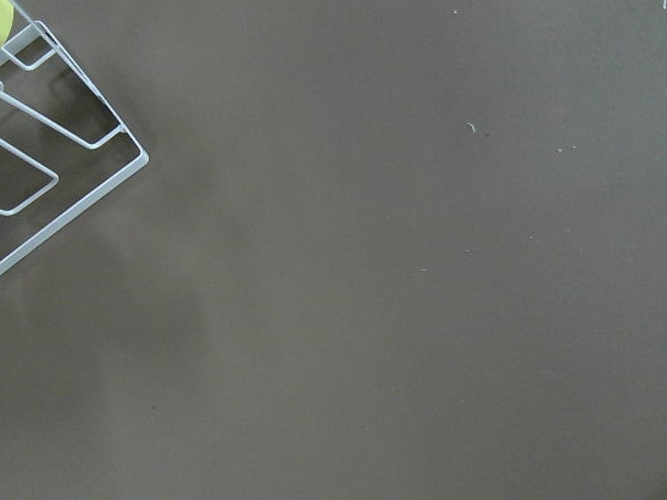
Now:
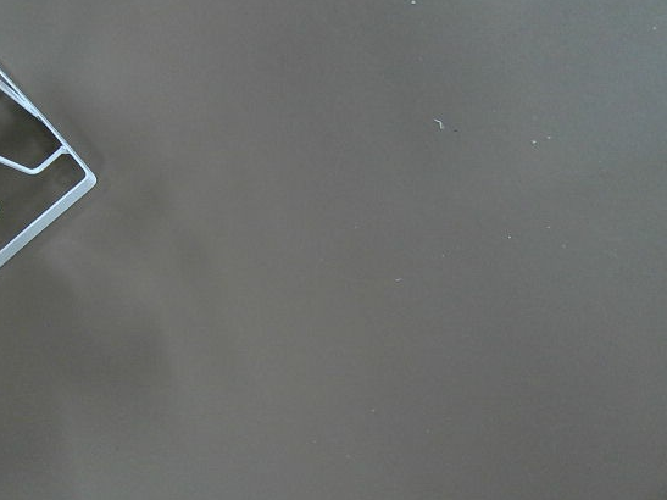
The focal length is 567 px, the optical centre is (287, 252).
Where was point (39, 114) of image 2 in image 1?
[100, 94]
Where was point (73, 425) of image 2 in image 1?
[114, 382]
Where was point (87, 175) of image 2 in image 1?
[141, 153]
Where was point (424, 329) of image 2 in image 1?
[445, 318]
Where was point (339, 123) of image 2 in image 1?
[378, 121]
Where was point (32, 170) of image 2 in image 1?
[91, 144]
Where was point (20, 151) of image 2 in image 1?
[79, 127]
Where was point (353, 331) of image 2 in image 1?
[378, 314]
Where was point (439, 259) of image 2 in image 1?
[463, 253]
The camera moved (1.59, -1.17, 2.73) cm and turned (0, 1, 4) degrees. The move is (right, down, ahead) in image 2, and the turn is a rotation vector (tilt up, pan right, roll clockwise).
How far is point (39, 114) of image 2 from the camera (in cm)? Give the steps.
In image 1: (100, 94)
Lens distortion: small
Corrected for the turn = (100, 94) rotated by (0, -1, -4) degrees = (78, 107)
Parallax in x = 78 - 39 = 39 px
Pixels from centre = 78 - 287 = -209 px
Depth = (focal length · move right - pixels from centre · move ahead) / parallax = (567 · 1.59 - (-209) · 2.73) / 39 = (901.53 - (-570.57)) / 39 = 1472.1 / 39 = 37.7 cm
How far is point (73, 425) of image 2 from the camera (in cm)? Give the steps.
In image 1: (114, 382)
Lens distortion: small
Corrected for the turn = (114, 382) rotated by (0, -1, -4) degrees = (113, 395)
Parallax in x = 113 - 73 = 40 px
Pixels from centre = 113 - 287 = -174 px
Depth = (focal length · move right - pixels from centre · move ahead) / parallax = (567 · 1.59 - (-174) · 2.73) / 40 = (901.53 - (-475.02)) / 40 = 1376.55 / 40 = 34.4 cm
